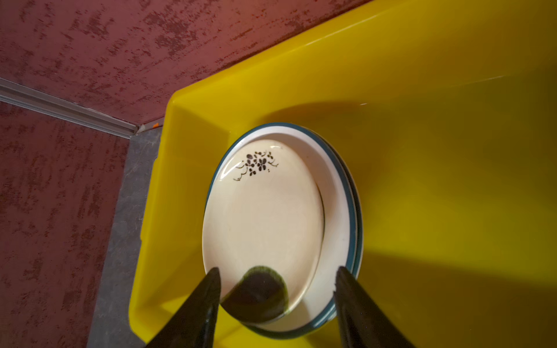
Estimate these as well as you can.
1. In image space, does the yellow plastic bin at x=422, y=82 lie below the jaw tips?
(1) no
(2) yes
1
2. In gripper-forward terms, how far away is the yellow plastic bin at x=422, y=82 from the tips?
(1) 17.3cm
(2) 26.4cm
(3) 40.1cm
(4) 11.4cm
4
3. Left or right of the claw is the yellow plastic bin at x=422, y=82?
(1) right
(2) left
1
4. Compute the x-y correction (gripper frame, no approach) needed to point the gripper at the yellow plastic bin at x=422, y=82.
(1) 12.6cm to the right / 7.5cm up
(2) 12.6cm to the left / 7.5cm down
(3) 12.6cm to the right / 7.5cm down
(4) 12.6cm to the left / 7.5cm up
1
